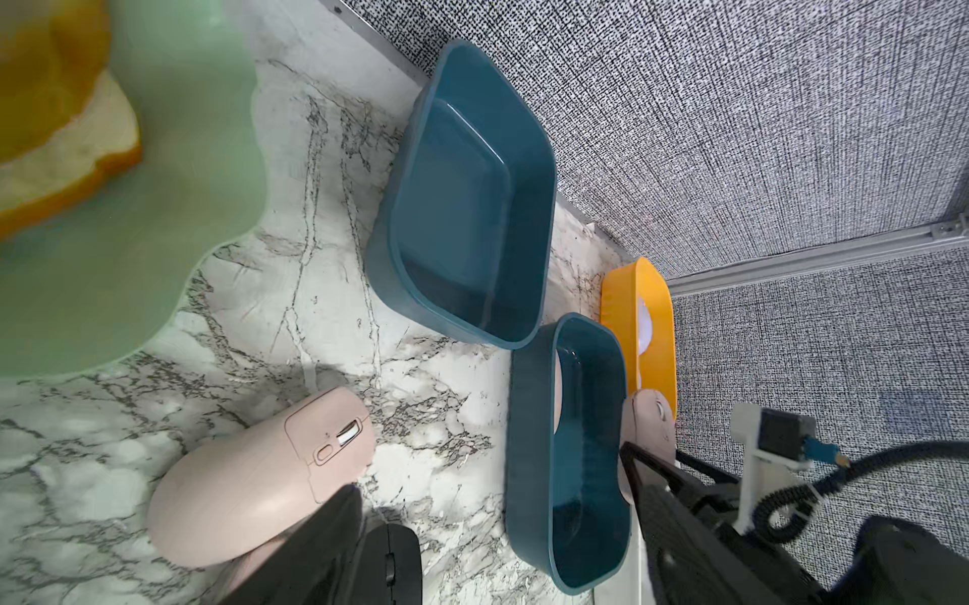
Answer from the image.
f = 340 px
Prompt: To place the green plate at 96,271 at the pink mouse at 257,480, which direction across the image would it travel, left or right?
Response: right

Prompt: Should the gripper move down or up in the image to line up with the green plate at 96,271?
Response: up

